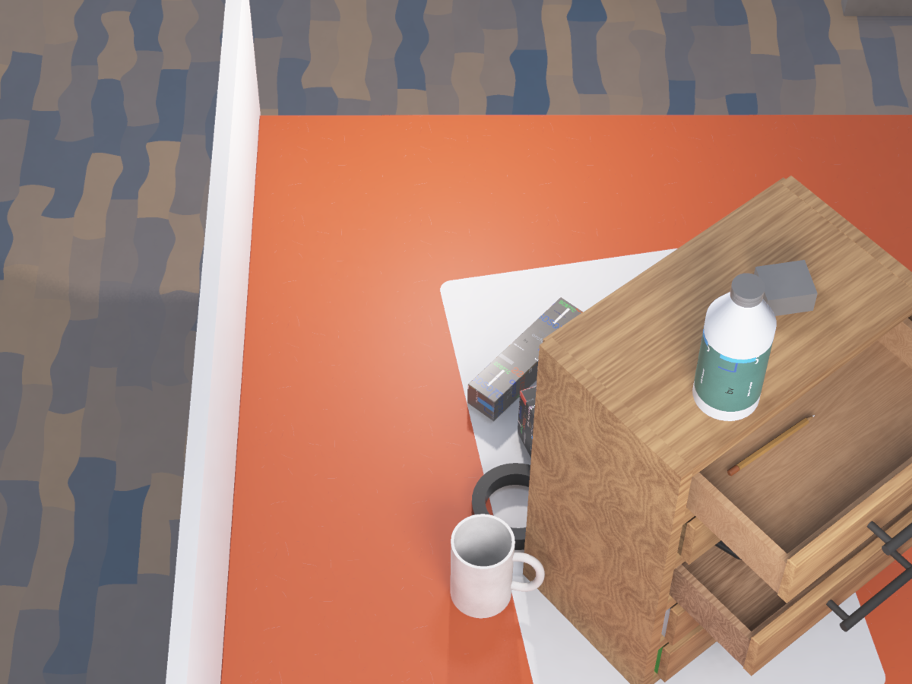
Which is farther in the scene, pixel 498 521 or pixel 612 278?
pixel 612 278

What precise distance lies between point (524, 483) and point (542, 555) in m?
0.163

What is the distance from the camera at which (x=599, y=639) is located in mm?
2188

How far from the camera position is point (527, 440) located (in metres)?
2.355

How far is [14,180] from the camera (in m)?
3.439

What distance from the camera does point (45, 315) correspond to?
325.6 cm

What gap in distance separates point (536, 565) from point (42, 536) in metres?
1.097

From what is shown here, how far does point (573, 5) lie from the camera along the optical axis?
372.4 centimetres

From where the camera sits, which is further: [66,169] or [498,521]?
[66,169]

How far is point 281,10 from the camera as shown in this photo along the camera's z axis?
12.167 feet

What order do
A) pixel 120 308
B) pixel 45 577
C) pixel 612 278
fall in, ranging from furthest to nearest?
1. pixel 120 308
2. pixel 45 577
3. pixel 612 278

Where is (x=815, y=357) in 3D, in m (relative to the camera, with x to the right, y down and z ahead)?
(0.353, 0.015, 1.910)

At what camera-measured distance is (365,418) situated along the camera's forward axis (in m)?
2.401

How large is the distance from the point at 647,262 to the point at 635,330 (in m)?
0.639

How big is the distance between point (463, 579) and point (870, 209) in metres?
0.834

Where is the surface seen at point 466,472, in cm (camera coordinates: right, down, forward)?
(1.2, 15.8, 235.4)

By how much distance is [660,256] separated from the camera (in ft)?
8.407
